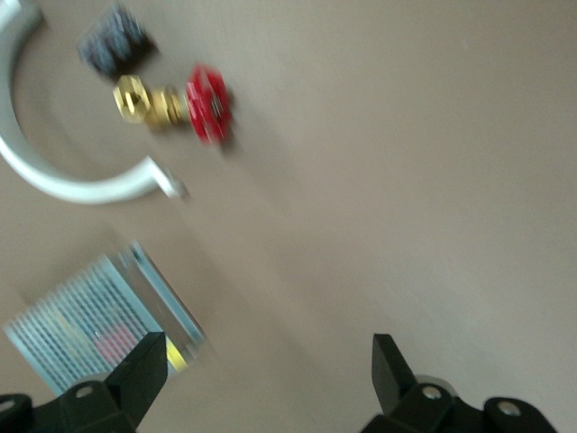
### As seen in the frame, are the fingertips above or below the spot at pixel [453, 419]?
The fingertips appear above the spot at pixel [453, 419] in the frame.

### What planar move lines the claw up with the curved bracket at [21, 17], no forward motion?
To center the curved bracket at [21, 17] on the tool axis, the gripper moves 0.196 meters left and 0.207 meters up.

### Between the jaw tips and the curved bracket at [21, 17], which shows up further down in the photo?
In the photo, the jaw tips appear further down.

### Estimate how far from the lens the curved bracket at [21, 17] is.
The distance from the camera to the curved bracket at [21, 17] comes out to 0.266 meters.

